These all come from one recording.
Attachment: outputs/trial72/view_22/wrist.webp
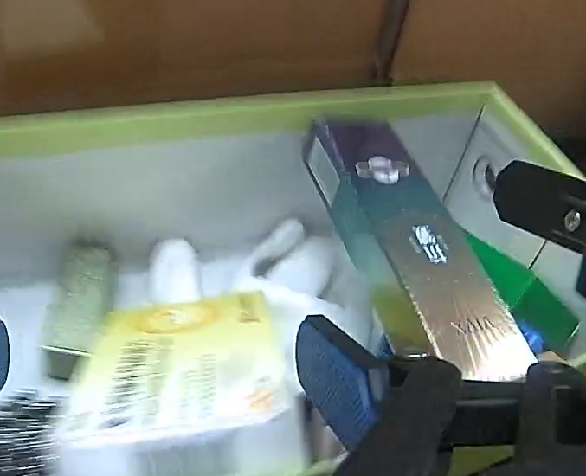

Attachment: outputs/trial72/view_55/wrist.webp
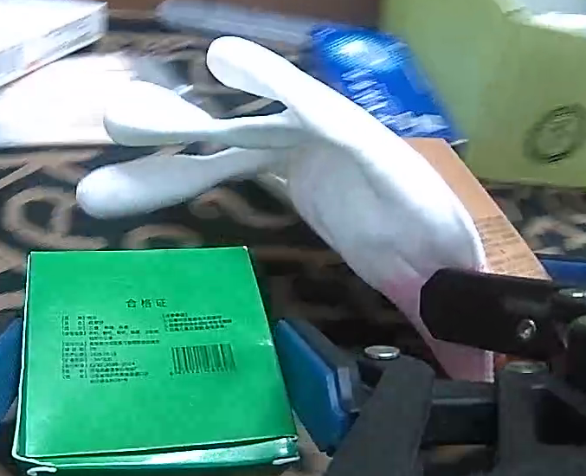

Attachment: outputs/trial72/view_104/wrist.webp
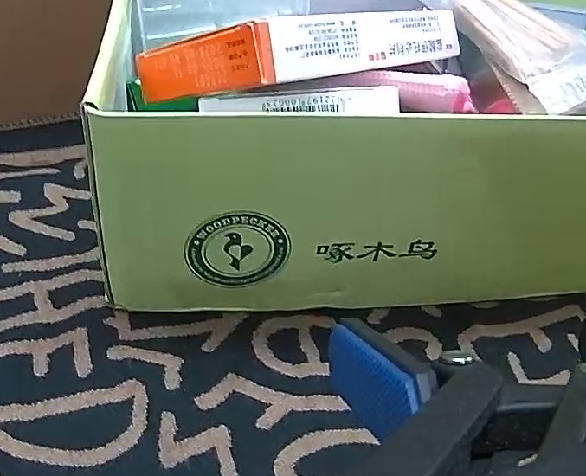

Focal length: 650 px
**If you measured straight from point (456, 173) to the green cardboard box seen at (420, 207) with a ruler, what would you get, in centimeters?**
~2 centimetres

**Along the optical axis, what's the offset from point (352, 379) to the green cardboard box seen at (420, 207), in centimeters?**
~10 centimetres

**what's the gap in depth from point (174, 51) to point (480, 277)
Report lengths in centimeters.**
~5 centimetres

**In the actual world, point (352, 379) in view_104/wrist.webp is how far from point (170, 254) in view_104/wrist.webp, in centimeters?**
~11 centimetres

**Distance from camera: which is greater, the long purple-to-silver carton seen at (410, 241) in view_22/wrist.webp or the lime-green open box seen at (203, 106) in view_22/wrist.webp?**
The lime-green open box

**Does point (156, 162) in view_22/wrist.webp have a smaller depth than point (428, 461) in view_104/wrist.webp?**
Nope

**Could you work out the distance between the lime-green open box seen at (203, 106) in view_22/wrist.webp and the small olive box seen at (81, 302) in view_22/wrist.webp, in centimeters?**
~9 centimetres

